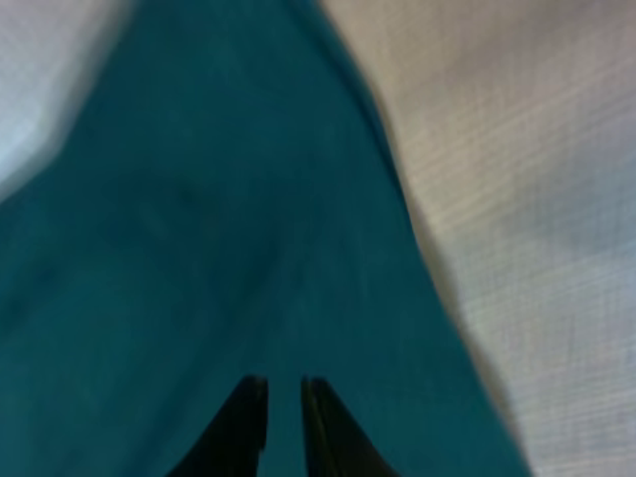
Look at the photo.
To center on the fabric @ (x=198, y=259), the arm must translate left.
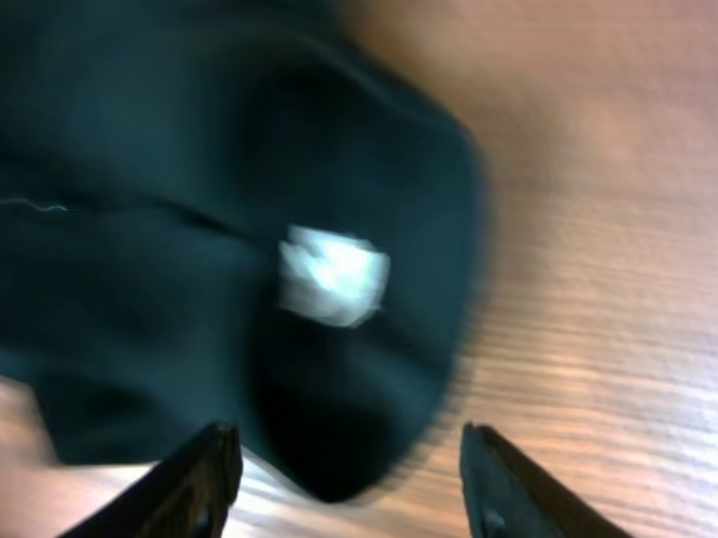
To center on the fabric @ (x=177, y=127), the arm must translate left.
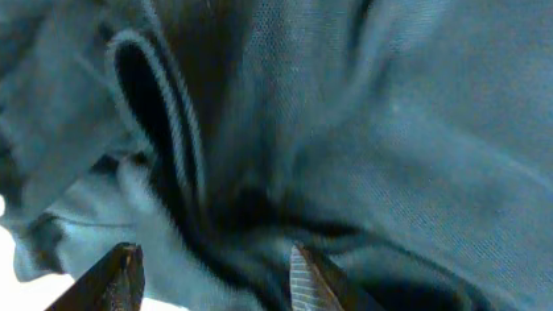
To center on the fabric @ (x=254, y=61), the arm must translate right.
